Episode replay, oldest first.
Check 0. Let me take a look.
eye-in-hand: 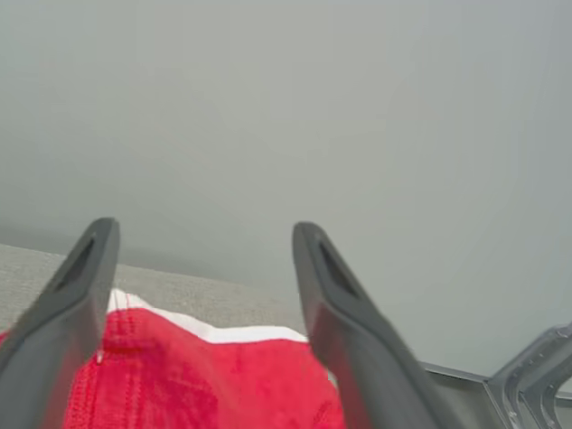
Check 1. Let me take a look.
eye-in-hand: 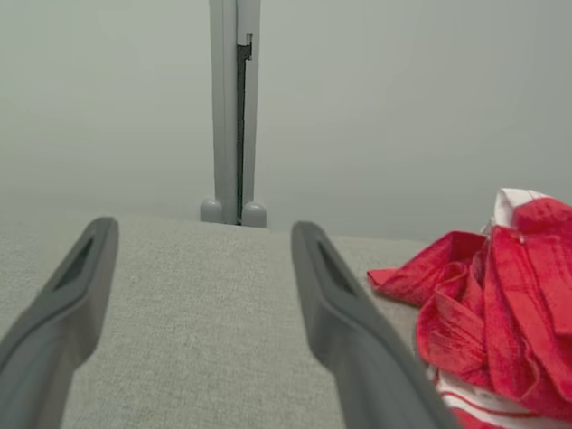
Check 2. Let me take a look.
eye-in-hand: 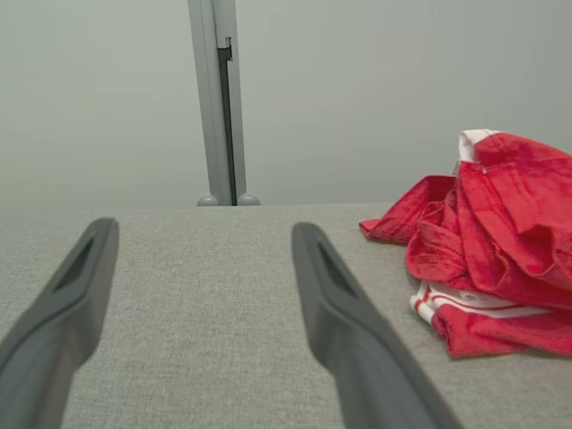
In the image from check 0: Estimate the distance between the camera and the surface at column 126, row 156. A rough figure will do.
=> 52 centimeters from the camera.
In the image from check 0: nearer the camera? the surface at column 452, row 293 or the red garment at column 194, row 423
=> It looks like the red garment at column 194, row 423 is nearer.
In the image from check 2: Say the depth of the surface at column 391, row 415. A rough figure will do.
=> Around 7 centimeters.
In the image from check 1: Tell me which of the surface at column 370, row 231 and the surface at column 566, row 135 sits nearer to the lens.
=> That's the surface at column 566, row 135.
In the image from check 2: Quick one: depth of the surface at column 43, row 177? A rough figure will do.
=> Close to 75 centimeters.
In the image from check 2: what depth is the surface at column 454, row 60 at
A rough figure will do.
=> Approximately 66 centimeters.
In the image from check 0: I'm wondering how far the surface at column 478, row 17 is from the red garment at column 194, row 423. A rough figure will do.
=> 50 centimeters or so.
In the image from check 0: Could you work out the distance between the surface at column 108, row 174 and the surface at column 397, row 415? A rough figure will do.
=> It comes to 53 centimeters.
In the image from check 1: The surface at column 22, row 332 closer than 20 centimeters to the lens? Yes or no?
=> Yes.
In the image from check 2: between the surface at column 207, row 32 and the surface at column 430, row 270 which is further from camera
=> I'd go with the surface at column 207, row 32.
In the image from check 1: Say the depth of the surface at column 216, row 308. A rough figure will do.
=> Estimated at 31 centimeters.
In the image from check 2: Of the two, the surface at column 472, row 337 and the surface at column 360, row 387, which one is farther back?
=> The surface at column 472, row 337 is deeper.
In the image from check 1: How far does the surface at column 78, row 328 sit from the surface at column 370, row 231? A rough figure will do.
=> Roughly 67 centimeters.
